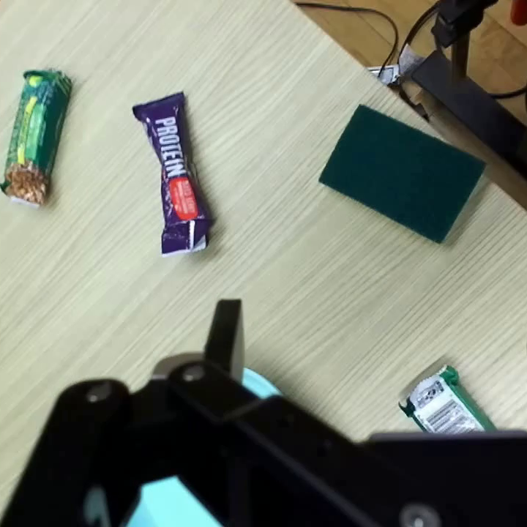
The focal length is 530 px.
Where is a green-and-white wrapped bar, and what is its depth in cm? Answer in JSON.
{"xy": [446, 405], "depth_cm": 38.1}
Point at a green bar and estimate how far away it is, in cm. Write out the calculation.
Pixel: (36, 135)
Edges: (21, 202), (51, 70)
Apparent span = sqrt((51 - 21)^2 + (202 - 70)^2) = 135 px
Actual span ≈ 13.0 cm
Distance from the camera = focal length * actual span / apparent span = 530 * 13.0 / 135 = 51.0 cm
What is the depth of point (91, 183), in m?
0.514
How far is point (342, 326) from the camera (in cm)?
43.2
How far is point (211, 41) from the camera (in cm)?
48.7
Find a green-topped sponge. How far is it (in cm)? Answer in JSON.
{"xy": [402, 173], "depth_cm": 40.7}
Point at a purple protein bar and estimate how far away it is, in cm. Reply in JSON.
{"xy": [176, 176], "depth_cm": 45.3}
